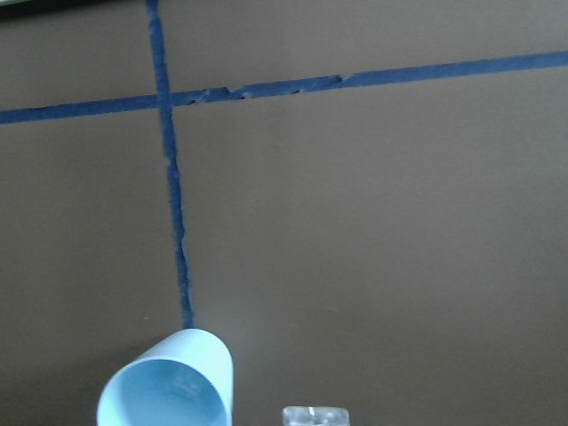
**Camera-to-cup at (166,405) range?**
33.0 cm

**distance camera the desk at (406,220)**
33.4 cm

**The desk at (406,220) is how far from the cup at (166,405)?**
21.6 cm

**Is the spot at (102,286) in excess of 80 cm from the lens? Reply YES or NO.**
NO

